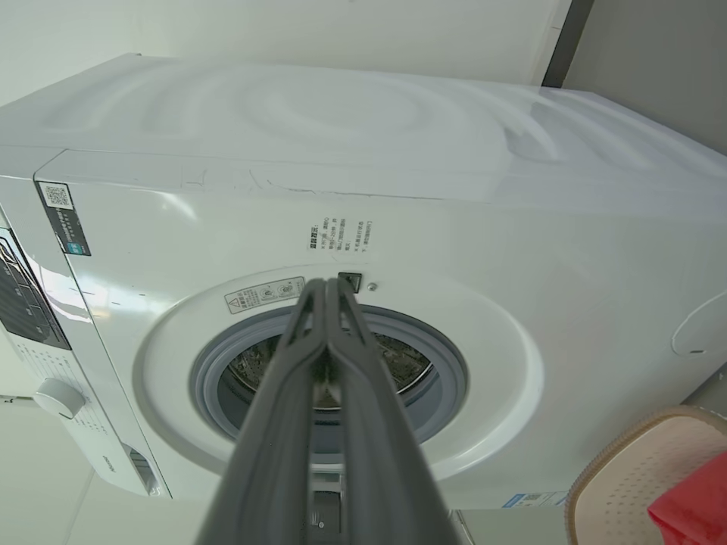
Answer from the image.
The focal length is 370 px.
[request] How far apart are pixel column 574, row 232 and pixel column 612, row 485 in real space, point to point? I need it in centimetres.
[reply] About 39.6 cm, straight-line.
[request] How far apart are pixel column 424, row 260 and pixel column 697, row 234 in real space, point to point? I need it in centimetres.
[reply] About 23.1 cm, straight-line.
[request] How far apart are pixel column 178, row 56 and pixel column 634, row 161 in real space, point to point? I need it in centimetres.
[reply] About 77.6 cm, straight-line.
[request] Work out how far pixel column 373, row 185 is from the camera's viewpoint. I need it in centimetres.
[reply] 28.9 cm.
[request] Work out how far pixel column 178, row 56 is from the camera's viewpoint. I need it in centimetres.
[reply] Looks like 69.2 cm.
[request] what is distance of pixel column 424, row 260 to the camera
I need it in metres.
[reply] The camera is 0.317 m from pixel column 424, row 260.
